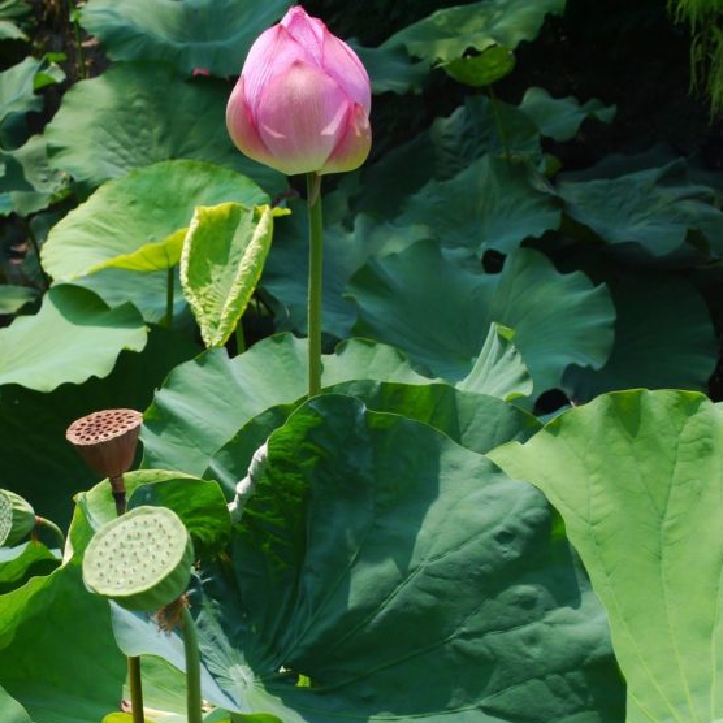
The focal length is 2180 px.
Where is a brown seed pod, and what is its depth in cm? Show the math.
Location: (107, 440)
Endpoints: (81, 457), (142, 416)
Span in pixels = √((142 - 81)² + (457 - 416)²) = 73 px
True span ≈ 7.1 cm
Depth = focal length × true span / span in pixels = 2180 × 7.1 / 73 = 212.0 cm
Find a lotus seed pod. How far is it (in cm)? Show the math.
Location: (141, 559)
Endpoints: (83, 584), (189, 538)
Span in pixels = √((189 - 83)² + (584 - 538)²) = 116 px
True span ≈ 8.8 cm
Depth = focal length × true span / span in pixels = 2180 × 8.8 / 116 = 165.4 cm
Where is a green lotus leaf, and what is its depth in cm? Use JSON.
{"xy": [410, 623], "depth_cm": 204.9}
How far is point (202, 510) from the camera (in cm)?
202.7
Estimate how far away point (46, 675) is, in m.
2.39
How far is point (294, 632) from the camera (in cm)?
208.5
